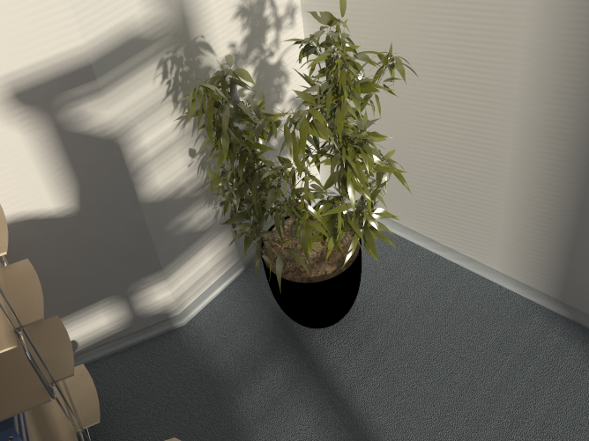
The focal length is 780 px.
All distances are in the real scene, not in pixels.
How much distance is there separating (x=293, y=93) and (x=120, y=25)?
0.83 m

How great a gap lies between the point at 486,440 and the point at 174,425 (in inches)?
38.2

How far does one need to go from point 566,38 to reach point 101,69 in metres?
1.21

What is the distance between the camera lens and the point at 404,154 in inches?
106

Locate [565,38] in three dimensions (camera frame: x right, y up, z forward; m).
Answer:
(0.70, 0.48, 1.99)

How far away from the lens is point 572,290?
2.55m

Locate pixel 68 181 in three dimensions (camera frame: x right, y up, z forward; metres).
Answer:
(-0.63, 0.11, 2.24)

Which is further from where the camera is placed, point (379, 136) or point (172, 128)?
point (172, 128)

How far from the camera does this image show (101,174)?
7.46 ft

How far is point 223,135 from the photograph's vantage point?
2.10 metres

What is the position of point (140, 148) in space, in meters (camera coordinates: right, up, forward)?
(-0.44, 0.21, 2.30)

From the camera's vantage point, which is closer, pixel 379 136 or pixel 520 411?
pixel 379 136

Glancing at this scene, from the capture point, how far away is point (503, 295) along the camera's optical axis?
2.70 meters

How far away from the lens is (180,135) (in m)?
2.41

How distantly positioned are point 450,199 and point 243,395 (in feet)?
3.16

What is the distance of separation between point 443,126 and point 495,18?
18.3 inches

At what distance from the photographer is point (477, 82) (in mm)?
2284

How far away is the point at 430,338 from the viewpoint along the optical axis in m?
2.61

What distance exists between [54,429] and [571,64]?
1808 mm

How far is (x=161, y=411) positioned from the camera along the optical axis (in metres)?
2.53

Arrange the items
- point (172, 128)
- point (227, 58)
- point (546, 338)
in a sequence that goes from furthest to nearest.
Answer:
1. point (546, 338)
2. point (172, 128)
3. point (227, 58)

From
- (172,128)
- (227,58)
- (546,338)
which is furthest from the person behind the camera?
(546,338)

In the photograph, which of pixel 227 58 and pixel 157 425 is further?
pixel 157 425
